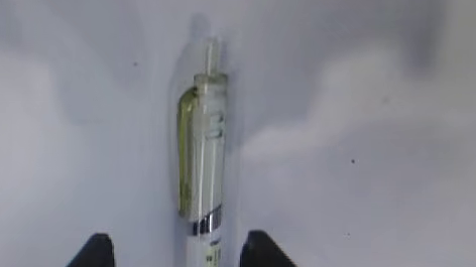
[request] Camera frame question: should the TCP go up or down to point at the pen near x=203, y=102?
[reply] Up.
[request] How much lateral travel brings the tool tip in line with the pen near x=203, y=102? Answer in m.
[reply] Right: 0.010 m.
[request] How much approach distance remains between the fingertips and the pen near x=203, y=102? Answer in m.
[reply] Around 0.045 m.
